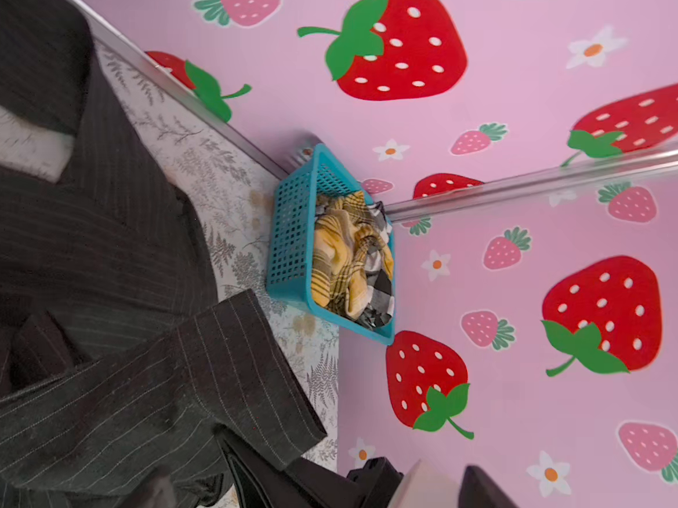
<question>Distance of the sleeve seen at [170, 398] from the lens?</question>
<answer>That's 202 mm.</answer>
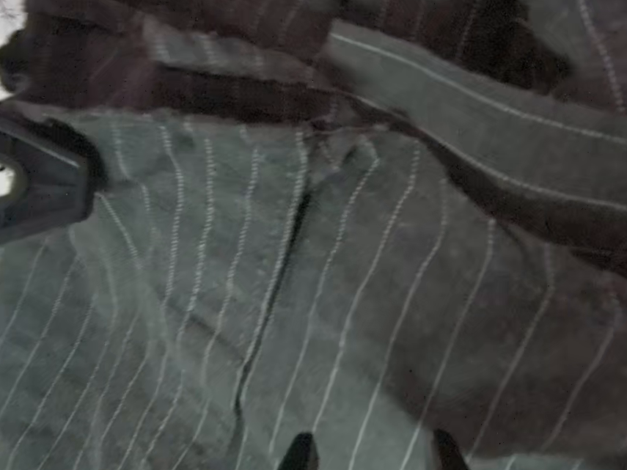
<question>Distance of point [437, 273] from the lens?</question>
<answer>That's 103 mm.</answer>
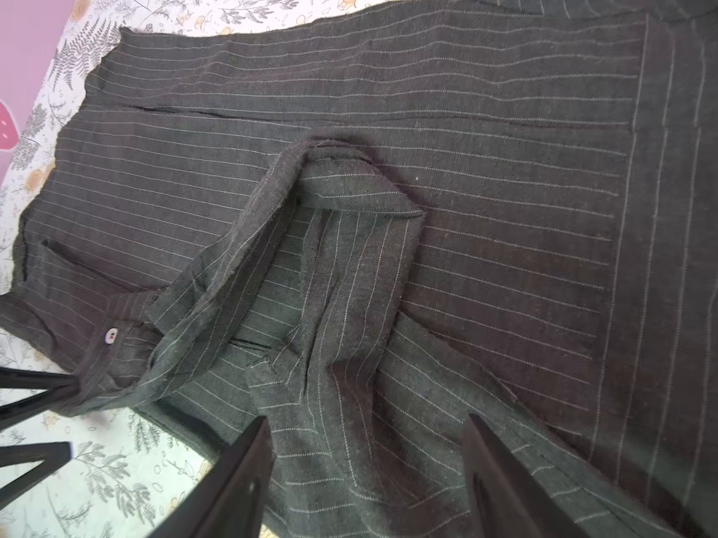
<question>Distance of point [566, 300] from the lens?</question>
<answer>That's 158 mm.</answer>
